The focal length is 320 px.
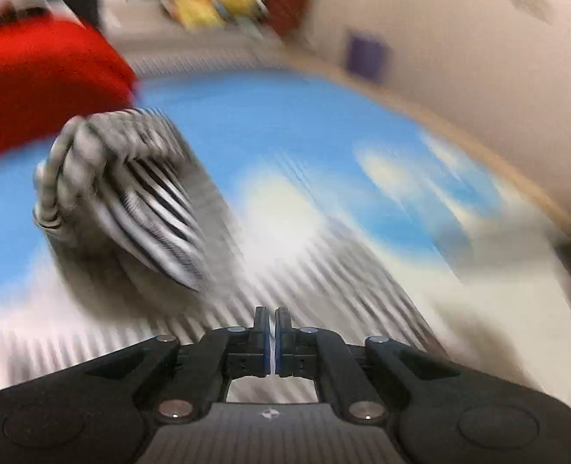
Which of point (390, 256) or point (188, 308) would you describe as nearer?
point (188, 308)

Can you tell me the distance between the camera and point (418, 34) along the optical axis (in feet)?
3.602

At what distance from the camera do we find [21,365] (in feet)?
0.673

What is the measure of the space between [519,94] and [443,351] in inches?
43.75

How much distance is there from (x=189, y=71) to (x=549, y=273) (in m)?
1.153

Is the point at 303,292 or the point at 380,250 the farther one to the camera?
the point at 380,250

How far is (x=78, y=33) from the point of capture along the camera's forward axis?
43.5 centimetres

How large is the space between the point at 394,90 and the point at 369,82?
13.8 centimetres

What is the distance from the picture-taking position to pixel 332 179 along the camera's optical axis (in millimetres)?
552

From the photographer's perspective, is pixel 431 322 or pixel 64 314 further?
pixel 431 322

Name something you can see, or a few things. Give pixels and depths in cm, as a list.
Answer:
- folded red blanket [21,89]: 36.1 cm

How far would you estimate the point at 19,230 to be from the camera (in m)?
0.326

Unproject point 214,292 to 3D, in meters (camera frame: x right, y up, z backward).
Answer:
(-0.074, -0.063, -0.326)

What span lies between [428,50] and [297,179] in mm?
1064

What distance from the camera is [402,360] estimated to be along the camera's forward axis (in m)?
0.081

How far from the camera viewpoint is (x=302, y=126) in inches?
28.23

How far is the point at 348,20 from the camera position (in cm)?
121.2

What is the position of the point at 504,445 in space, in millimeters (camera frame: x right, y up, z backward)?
(42, -40, -40)
